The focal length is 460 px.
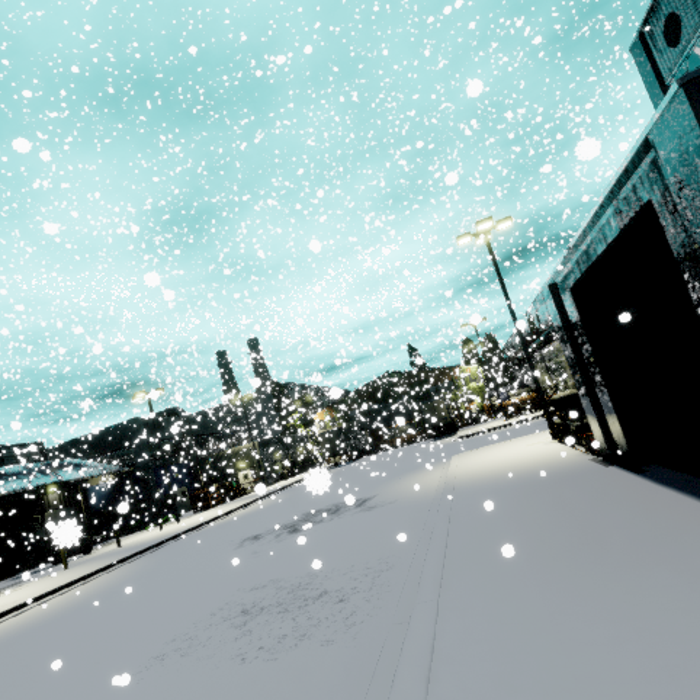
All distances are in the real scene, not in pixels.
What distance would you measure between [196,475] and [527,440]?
3657 cm

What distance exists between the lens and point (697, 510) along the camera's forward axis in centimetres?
706

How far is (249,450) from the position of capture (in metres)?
48.1

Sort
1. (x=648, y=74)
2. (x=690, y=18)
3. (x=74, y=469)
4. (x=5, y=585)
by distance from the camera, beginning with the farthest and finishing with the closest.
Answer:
(x=74, y=469) > (x=5, y=585) > (x=648, y=74) > (x=690, y=18)

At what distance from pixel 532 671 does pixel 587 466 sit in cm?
965

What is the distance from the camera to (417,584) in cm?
746

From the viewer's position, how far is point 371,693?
4561mm

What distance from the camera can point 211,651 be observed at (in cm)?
699

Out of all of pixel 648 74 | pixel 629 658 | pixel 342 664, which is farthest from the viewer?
pixel 648 74

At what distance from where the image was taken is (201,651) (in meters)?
7.10

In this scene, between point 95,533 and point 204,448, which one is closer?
point 95,533

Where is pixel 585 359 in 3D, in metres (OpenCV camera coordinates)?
(5.92, 0.32, 12.31)

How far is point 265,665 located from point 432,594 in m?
2.50

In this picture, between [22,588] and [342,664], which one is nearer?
[342,664]

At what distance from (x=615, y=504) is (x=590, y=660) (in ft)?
16.9

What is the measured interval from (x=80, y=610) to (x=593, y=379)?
15.7 m

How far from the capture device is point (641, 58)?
21.3 metres

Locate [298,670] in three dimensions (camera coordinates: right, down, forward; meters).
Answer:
(-0.68, 4.15, 5.65)

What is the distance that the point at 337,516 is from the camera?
17.2 meters

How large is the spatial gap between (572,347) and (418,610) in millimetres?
8888

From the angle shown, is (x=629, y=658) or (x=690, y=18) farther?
(x=690, y=18)

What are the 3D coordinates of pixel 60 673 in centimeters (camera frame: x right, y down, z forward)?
(-539, 601, 777)

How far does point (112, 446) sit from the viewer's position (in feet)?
141
